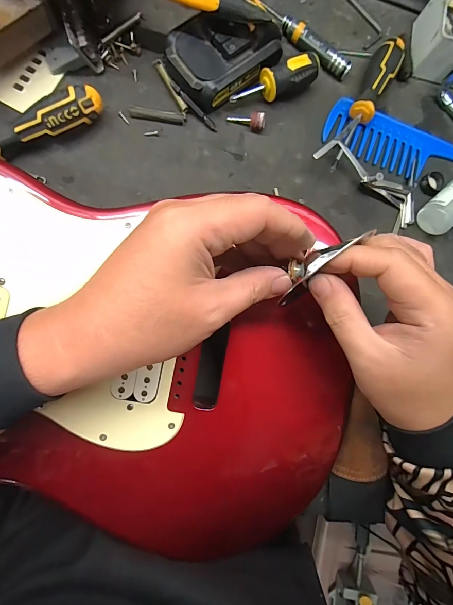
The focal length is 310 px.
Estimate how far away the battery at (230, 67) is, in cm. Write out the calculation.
Edges: (180, 89), (272, 22)
Physical size across the view ≈ 11.3 cm
Size in pixels = √((272 − 180)² + (89 − 22)²) = 114 px
Depth = focal length × physical size ÷ size in pixels = 310 × 11.3 ÷ 114 = 30.7 cm
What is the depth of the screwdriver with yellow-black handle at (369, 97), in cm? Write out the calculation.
Edges: (402, 35), (341, 140)
Physical size across the view ≈ 13.0 cm
Size in pixels = √((402 − 341)² + (140 − 35)²) = 121 px
Depth = focal length × physical size ÷ size in pixels = 310 × 13.0 ÷ 121 = 33.3 cm
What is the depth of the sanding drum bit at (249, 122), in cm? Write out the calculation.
Edges: (226, 121), (265, 121)
Physical size across the view ≈ 4.1 cm
Size in pixels = 265 − 226 = 39 px
Depth = focal length × physical size ÷ size in pixels = 310 × 4.1 ÷ 39 = 32.6 cm
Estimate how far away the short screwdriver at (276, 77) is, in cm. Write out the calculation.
Edges: (229, 101), (320, 64)
Physical size across the view ≈ 10.2 cm
Size in pixels = √((320 − 229)² + (101 − 64)²) = 98 px
Depth = focal length × physical size ÷ size in pixels = 310 × 10.2 ÷ 98 = 32.3 cm
